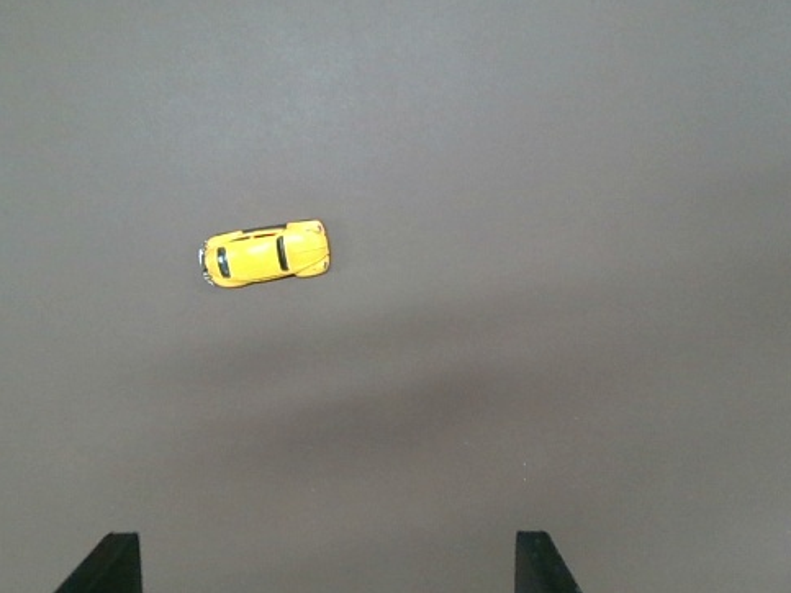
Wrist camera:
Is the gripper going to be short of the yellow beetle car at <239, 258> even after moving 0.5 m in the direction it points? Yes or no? No.
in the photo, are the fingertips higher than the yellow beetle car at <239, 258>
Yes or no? No.
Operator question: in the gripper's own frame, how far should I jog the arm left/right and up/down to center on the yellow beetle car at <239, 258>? 98 mm to the left, then 67 mm up.
